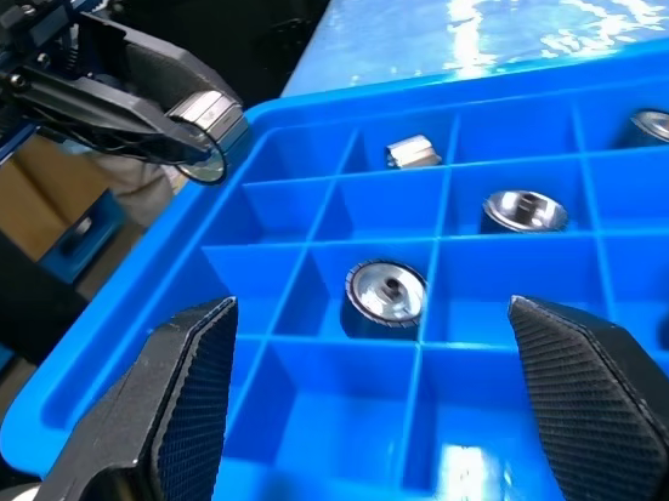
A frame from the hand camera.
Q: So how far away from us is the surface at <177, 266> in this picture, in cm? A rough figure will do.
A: About 20 cm from the camera.
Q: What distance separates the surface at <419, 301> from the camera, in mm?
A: Somewhere near 183 mm.
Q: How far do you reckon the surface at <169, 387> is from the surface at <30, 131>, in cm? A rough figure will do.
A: I'd say 15 cm.
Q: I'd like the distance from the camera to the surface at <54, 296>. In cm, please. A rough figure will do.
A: The surface at <54, 296> sits about 87 cm away.
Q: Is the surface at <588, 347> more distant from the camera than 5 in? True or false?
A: False.
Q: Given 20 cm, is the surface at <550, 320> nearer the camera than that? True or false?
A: True.
